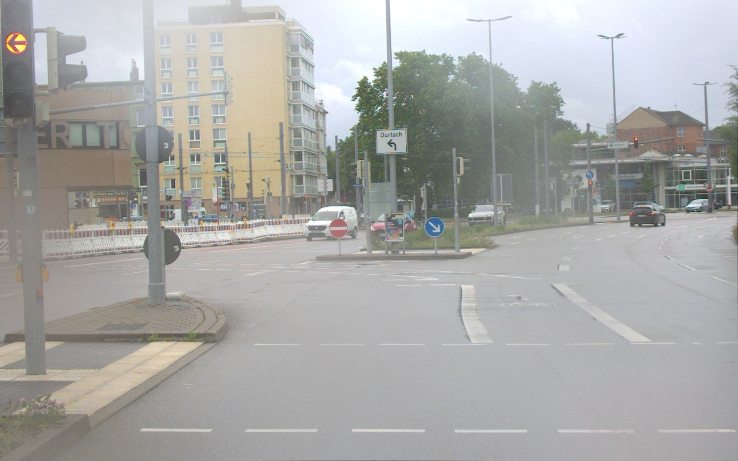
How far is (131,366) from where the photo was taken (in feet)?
42.1

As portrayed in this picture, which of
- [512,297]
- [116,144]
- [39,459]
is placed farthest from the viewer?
[116,144]

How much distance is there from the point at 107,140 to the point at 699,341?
171 feet

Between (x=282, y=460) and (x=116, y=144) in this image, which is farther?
(x=116, y=144)

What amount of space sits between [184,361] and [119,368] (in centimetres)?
90

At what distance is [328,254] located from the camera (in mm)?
40062

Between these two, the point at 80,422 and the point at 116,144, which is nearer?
the point at 80,422

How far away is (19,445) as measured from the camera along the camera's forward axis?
801 cm

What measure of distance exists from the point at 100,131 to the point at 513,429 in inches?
2242

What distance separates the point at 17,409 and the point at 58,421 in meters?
1.56

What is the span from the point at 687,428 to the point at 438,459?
7.29ft

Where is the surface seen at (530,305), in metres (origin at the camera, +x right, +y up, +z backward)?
(2.60, -1.26, -20.86)

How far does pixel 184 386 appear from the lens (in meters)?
11.6

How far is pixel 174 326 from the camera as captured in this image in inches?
629

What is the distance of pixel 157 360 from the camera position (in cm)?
1329

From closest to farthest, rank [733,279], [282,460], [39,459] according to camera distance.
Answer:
[39,459]
[282,460]
[733,279]

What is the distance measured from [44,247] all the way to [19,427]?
40390 millimetres

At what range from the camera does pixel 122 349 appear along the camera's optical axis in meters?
14.6

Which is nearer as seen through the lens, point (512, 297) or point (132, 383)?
point (132, 383)

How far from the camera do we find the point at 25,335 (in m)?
15.2

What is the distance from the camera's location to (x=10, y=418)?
890 centimetres

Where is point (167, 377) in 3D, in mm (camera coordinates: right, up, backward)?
(-1808, -1375, -11978)

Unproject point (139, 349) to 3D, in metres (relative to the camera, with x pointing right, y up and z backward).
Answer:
(-2.51, -1.35, -14.55)
